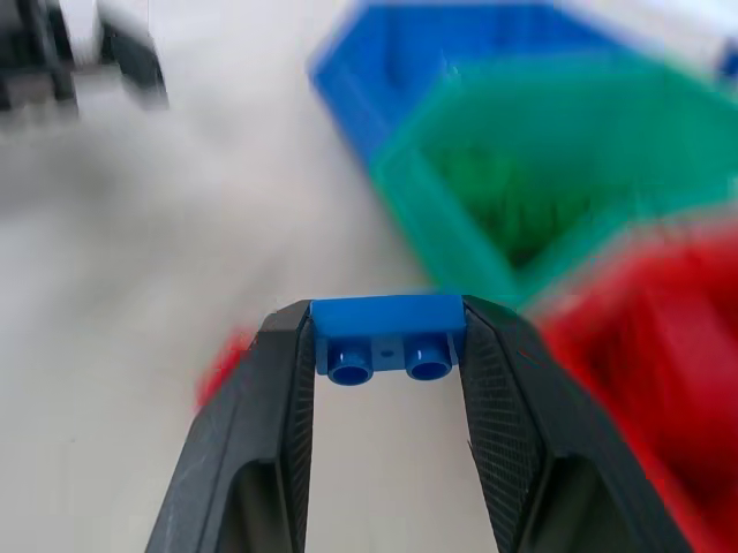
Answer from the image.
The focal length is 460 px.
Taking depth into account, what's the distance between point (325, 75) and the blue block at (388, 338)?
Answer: Around 249 mm
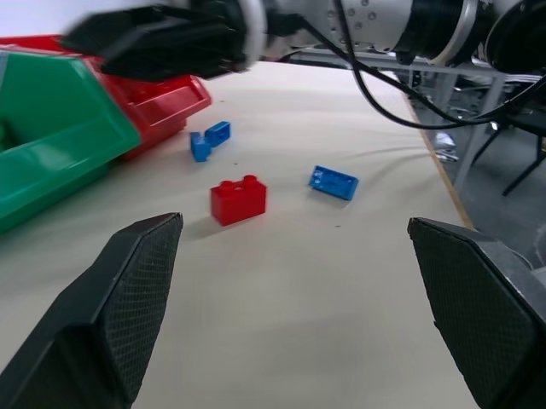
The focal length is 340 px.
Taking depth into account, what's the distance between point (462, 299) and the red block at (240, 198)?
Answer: Around 147 mm
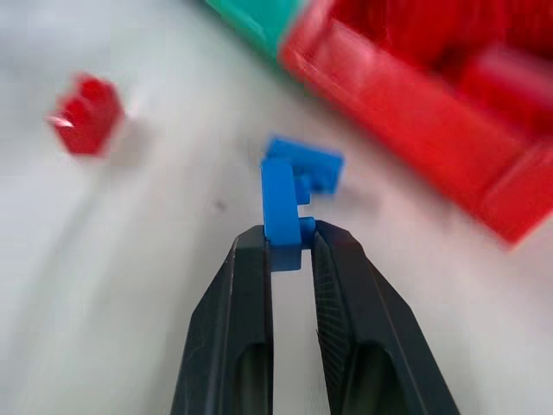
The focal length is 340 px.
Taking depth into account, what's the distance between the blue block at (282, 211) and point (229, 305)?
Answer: Around 35 mm
